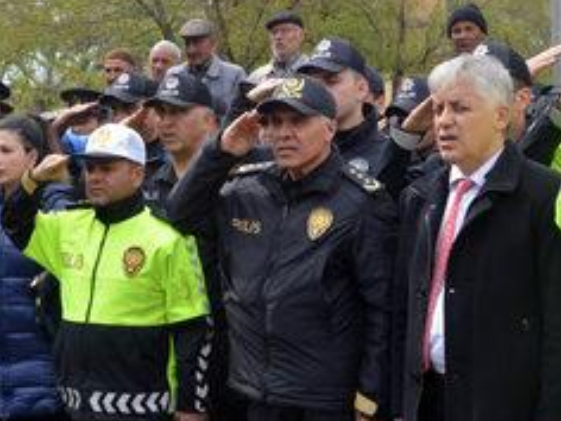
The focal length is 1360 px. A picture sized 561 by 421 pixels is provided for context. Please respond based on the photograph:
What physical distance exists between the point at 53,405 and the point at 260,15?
13.4 m

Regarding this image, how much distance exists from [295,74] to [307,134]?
0.45m

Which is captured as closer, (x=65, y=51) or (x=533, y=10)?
(x=65, y=51)

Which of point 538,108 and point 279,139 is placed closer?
point 279,139

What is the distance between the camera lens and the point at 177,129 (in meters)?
5.70

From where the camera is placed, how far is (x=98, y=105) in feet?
21.8

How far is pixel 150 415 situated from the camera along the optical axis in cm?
532

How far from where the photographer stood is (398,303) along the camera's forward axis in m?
4.80

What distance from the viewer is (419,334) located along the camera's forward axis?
4606 millimetres

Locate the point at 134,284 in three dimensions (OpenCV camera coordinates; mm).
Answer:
(-578, 292, 5356)

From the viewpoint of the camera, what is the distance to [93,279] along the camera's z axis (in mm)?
5418

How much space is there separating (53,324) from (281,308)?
5.43 feet

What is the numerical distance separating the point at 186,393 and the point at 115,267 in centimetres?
57

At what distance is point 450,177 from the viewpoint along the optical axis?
4.65 m

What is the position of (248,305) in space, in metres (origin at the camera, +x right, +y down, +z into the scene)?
(-0.12, 0.35, 4.97)

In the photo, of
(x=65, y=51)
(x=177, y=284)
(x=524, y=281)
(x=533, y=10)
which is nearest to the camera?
(x=524, y=281)

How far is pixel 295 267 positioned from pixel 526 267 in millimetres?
849

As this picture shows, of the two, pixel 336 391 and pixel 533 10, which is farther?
pixel 533 10

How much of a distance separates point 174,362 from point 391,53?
20084 millimetres

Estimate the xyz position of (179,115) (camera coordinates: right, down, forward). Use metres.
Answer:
(-0.42, -0.40, 5.69)

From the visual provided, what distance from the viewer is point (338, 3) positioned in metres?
22.0

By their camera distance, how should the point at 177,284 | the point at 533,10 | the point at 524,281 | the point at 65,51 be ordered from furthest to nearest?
the point at 533,10 > the point at 65,51 > the point at 177,284 > the point at 524,281

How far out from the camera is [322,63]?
5.45m
